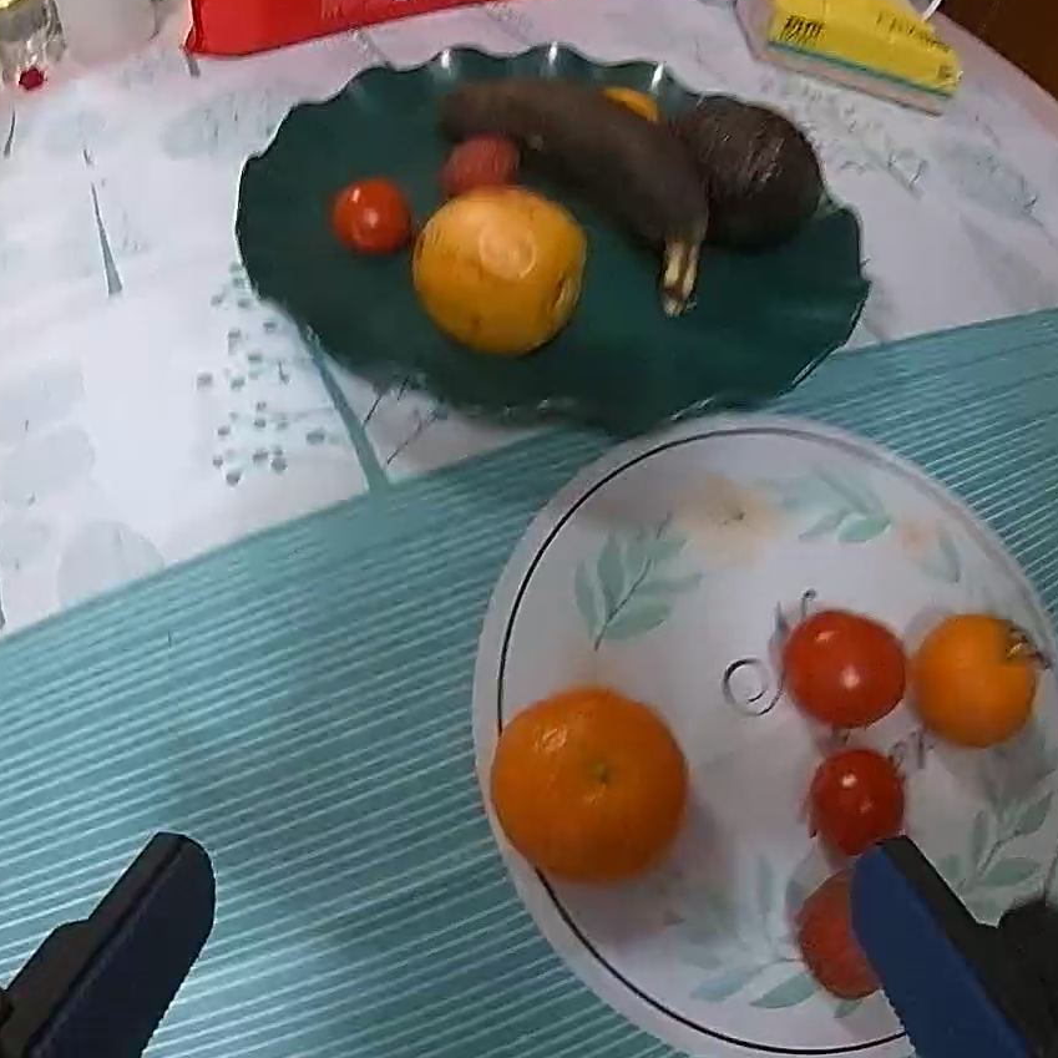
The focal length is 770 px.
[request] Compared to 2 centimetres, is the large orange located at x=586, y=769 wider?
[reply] yes
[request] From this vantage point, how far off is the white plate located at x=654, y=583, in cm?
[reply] Around 21.9 centimetres.
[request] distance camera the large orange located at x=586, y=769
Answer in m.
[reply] Looks like 0.161 metres.
